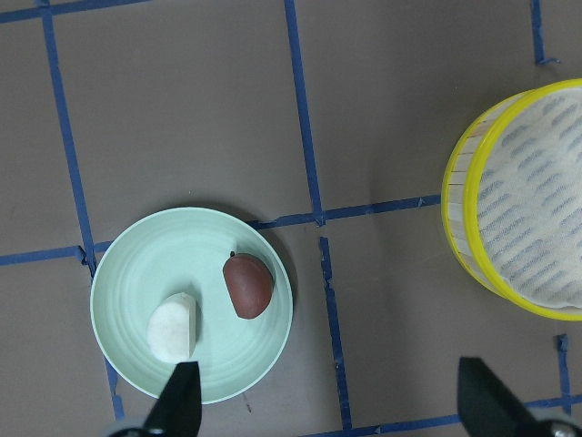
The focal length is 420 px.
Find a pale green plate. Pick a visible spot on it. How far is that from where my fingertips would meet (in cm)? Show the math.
Where the fingertips would meet: at (326, 371), depth ~ 16.0 cm
Pale green plate: at (176, 249), depth ~ 43.9 cm
Forward = object depth - fingertip depth = 43.9 - 16.0 = 27.9 cm
Right of the fingertips ~ -13.4 cm
Down from the fingertips ~ -2.7 cm
Distance = sqrt(forward**2 + right**2 + down**2) = sqrt(27.9**2 + (-13.4)**2 + (-2.7)**2) = 31.1 cm
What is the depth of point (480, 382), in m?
0.130
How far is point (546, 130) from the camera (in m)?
0.372
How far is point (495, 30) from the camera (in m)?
0.427
